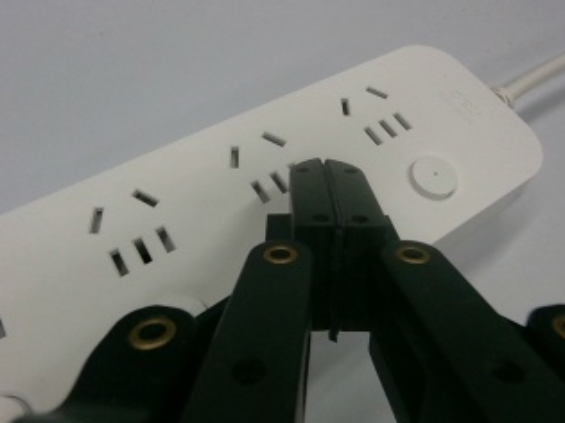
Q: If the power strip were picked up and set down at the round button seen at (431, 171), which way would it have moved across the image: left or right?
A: right
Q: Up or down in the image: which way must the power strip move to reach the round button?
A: up
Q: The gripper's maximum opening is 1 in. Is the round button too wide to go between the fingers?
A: no
